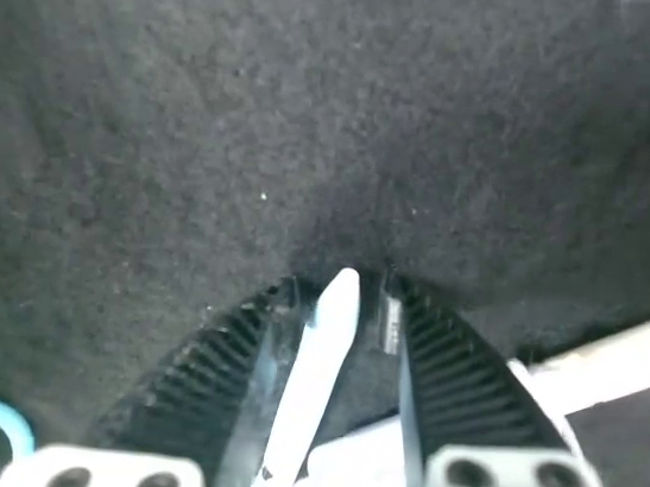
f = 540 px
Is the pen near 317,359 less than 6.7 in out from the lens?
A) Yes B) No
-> A
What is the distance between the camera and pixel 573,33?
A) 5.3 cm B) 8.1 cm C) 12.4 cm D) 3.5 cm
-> B
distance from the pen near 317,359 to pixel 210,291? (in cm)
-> 3.0 cm
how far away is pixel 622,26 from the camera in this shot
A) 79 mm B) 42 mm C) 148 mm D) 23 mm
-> A
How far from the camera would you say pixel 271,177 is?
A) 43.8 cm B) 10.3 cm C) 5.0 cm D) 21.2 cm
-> B
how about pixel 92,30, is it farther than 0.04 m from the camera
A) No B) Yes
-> B
